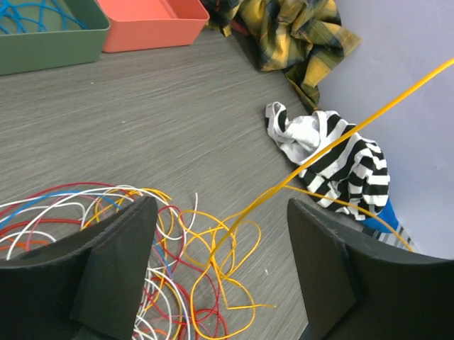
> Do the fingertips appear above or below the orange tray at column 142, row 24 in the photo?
below
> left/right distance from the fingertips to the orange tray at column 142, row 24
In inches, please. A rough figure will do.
left: 4
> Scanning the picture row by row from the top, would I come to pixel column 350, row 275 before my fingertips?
no
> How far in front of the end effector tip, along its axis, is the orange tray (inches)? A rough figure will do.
12
